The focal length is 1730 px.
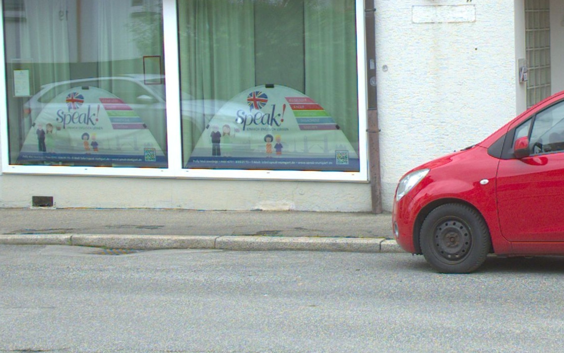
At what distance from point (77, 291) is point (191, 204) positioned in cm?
549

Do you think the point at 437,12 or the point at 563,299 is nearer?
the point at 563,299

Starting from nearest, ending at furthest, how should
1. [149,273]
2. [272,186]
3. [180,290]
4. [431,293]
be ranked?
[431,293] < [180,290] < [149,273] < [272,186]

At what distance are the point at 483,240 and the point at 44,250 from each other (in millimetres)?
5548

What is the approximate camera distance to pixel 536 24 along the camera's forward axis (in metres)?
17.5

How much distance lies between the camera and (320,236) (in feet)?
55.9

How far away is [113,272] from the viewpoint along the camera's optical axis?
15.3 meters

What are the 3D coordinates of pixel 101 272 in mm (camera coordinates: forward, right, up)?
(15275, -1587, -838)

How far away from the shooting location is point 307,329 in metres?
11.5

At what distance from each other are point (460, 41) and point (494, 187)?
13.6 feet

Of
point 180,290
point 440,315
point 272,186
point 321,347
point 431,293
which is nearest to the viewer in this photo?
point 321,347

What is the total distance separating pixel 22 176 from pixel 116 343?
9408 mm

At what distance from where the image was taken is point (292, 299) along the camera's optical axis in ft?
42.5

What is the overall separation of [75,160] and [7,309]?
24.0 feet

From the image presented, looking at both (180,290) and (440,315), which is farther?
(180,290)

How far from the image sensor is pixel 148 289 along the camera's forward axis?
13978 mm

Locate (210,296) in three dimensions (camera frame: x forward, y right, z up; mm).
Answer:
(13422, -553, -921)

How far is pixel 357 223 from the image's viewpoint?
1789cm

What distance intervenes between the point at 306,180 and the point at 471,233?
493cm

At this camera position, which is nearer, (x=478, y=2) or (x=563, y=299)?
(x=563, y=299)

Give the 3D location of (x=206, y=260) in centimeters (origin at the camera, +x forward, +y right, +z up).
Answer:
(1614, -70, -78)

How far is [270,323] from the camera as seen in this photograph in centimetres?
1186

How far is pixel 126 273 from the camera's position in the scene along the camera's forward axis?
1529 cm
